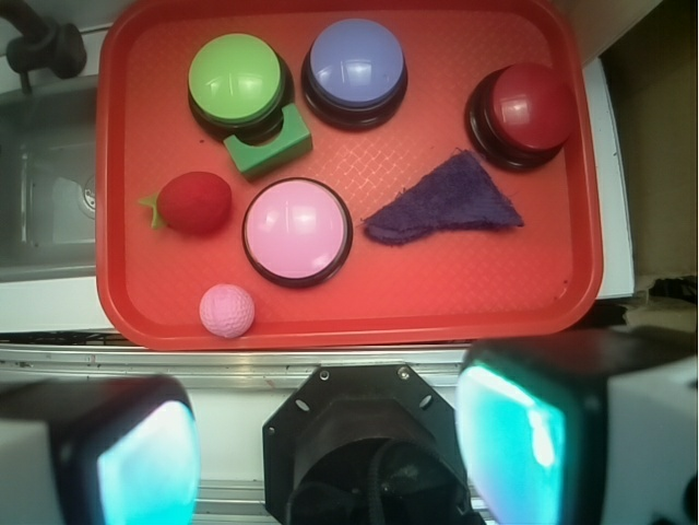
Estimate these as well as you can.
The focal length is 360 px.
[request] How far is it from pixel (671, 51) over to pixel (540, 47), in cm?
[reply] 10.8 centimeters
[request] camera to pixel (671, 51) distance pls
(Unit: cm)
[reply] 25.1 centimeters
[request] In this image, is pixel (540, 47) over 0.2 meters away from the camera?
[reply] Yes
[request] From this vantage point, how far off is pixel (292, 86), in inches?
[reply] 11.2 inches
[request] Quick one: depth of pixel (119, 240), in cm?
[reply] 29.3 centimeters
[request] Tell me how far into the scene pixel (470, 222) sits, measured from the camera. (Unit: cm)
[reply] 29.0 centimeters
